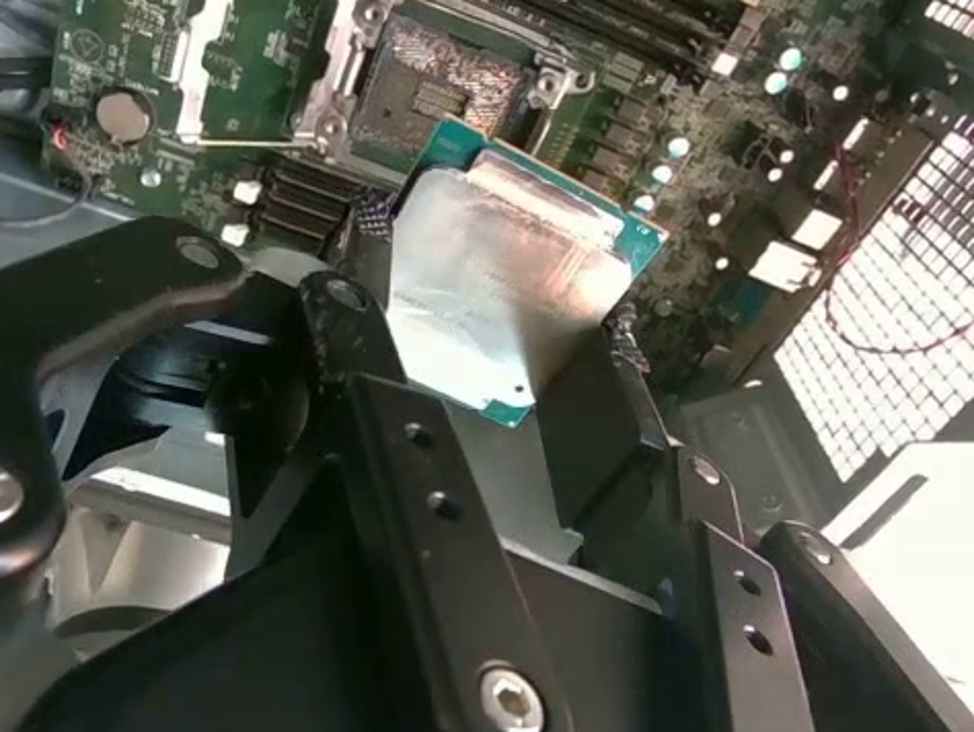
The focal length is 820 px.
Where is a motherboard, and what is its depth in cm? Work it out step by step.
Position in the image: (662, 23)
Opposite edges: (52, 119), (862, 119)
Span in pixels = 862 - 52 = 810 px
Physical span ≈ 30.8 cm
Distance = focal length * physical span / span in pixels = 820 * 30.8 / 810 = 31.2 cm
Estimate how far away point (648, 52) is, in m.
0.300
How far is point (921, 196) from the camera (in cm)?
28.3
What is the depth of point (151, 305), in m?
0.090
